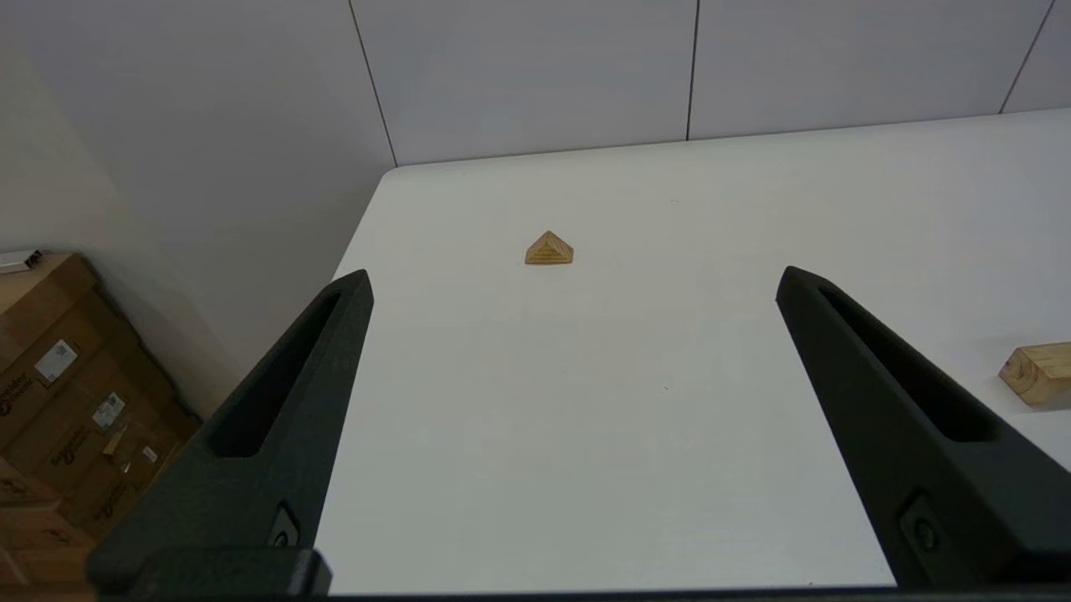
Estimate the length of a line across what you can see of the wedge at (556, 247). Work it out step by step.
Real size ≈ 4.3 cm
Endpoints: (529, 247), (571, 247)
Size in pixels = 571 - 529 = 42 px
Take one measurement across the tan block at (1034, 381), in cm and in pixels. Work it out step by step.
Real size ≈ 4.2 cm
Endpoints: (1034, 345), (1034, 407)
Size in pixels = 407 - 345 = 62 px
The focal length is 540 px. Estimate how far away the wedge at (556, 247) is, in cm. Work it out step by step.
Distance = focal length × real size / size in pixels = 540 × 4.3 / 42 = 55.3 cm
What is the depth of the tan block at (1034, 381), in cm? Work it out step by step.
Distance = focal length × real size / size in pixels = 540 × 4.2 / 62 = 36.6 cm
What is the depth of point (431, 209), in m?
0.639
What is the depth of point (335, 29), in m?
0.635
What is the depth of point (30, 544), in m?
0.938
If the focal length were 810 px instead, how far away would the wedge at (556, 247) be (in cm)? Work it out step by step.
Distance = focal length × real size / size in pixels = 810 × 4.3 / 42 = 82.9 cm
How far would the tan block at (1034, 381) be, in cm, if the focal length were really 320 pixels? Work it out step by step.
Distance = focal length × real size / size in pixels = 320 × 4.2 / 62 = 21.7 cm
